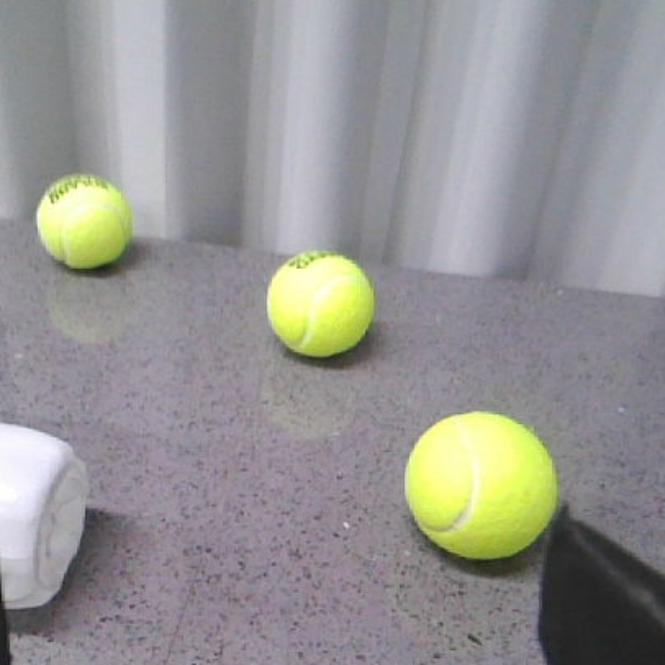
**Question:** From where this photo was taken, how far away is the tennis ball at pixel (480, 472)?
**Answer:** Looks like 34.8 centimeters.

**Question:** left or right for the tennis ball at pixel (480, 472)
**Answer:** From what I can see, right.

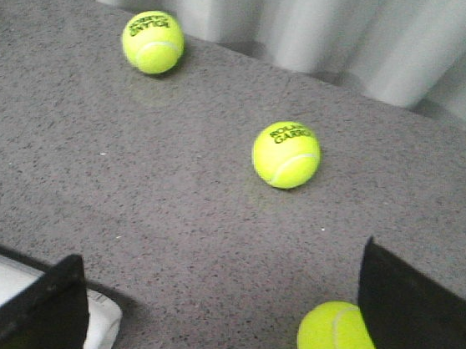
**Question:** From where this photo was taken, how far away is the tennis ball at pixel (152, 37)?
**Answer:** Looks like 44.6 centimeters.

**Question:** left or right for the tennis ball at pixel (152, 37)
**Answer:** From what I can see, left.

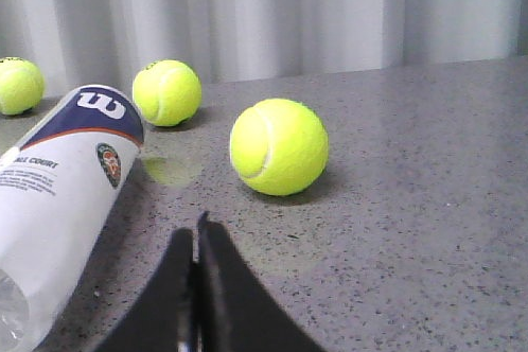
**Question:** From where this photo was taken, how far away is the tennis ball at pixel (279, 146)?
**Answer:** Looks like 33.0 centimeters.

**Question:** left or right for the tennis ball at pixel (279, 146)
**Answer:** From what I can see, right.

